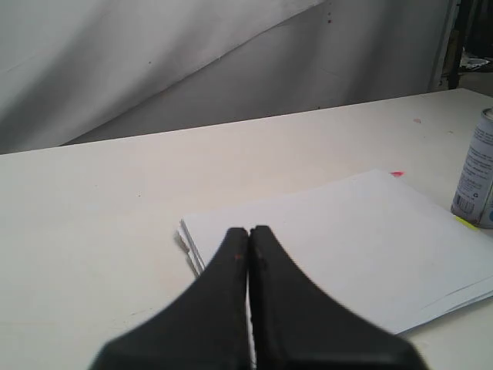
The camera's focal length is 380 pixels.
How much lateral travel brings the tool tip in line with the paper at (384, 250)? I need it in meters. Right: 0.149 meters.
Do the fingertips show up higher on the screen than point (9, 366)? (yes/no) Yes.
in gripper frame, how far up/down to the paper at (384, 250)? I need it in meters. Down: 0.158 meters.
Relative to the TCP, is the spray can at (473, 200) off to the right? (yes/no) Yes.
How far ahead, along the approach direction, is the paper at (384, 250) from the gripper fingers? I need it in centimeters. 25.6 centimeters.
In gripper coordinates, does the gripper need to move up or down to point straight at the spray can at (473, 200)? Down.
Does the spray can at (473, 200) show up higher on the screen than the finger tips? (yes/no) Yes.
